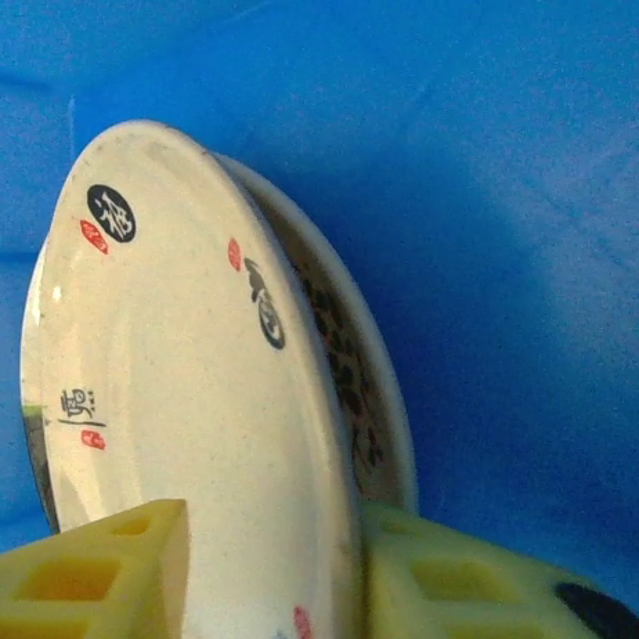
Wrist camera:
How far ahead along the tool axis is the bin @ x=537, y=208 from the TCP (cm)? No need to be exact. 2 cm
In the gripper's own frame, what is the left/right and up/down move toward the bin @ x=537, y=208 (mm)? 45 mm right / 50 mm up
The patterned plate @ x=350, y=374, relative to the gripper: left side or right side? right
